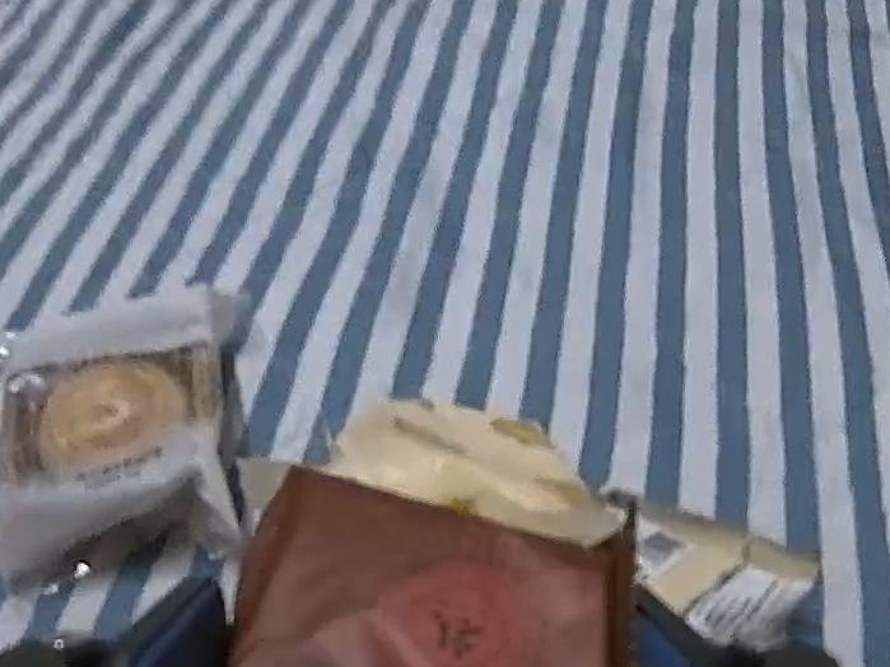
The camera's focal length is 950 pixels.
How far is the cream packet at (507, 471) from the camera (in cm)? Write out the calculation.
True size ≈ 6.7 cm
Edges: (346, 426), (604, 499)
Size in pixels = √((604 - 346)² + (499 - 426)²) = 268 px
Distance = focal length × true size / size in pixels = 950 × 6.7 / 268 = 23.8 cm
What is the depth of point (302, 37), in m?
0.43
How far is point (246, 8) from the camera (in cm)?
44.4
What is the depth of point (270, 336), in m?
0.32
